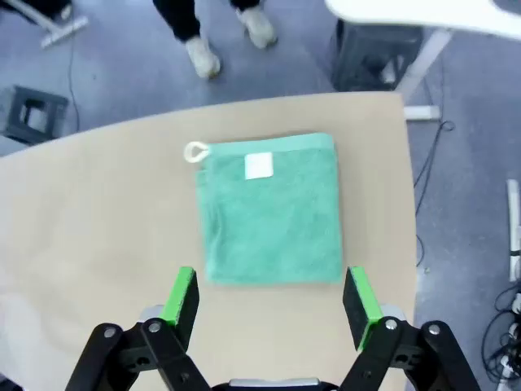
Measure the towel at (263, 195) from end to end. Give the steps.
Real span ~ 17.7 cm
Edges: (260, 140), (270, 283)
Apparent span = sqrt((270 - 260)**2 + (283 - 140)**2) = 143 px
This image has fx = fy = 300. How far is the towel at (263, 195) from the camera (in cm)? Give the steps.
Depth = focal length * real span / apparent span = 300 * 17.7 / 143 = 37.1 cm
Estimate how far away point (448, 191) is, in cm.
115.0
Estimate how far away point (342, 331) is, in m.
0.361
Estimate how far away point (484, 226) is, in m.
1.112
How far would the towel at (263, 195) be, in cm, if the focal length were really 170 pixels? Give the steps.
Depth = focal length * real span / apparent span = 170 * 17.7 / 143 = 21.0 cm
